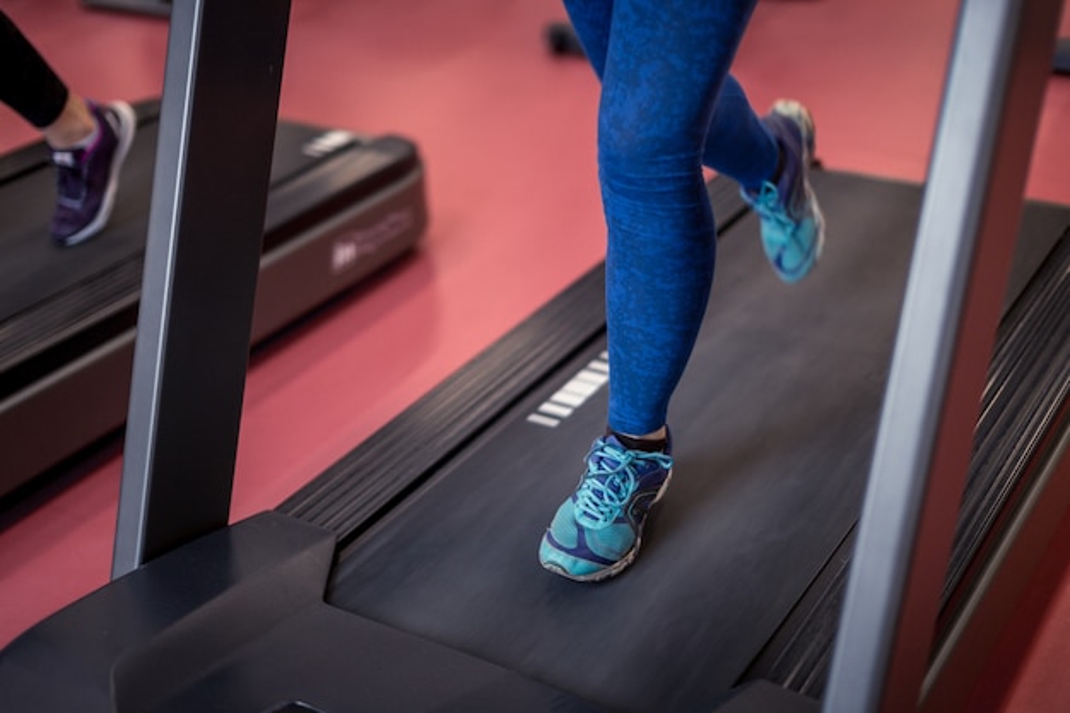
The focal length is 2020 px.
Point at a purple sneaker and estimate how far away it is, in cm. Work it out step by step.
Location: (91, 175)
Endpoints: (64, 245), (120, 101)
Size in the image = √((120 − 64)² + (245 − 101)²) = 155 px
Actual size ≈ 23.5 cm
Depth = focal length × actual size / size in the image = 2020 × 23.5 / 155 = 306.3 cm
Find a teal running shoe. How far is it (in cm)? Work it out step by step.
Location: (790, 197)
Endpoints: (787, 100), (792, 281)
Size in the image = √((792 − 787)² + (281 − 100)²) = 181 px
Actual size ≈ 24.4 cm
Depth = focal length × actual size / size in the image = 2020 × 24.4 / 181 = 272.3 cm
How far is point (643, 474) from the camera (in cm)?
236.6
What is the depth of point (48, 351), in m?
2.747
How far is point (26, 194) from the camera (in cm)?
327.5
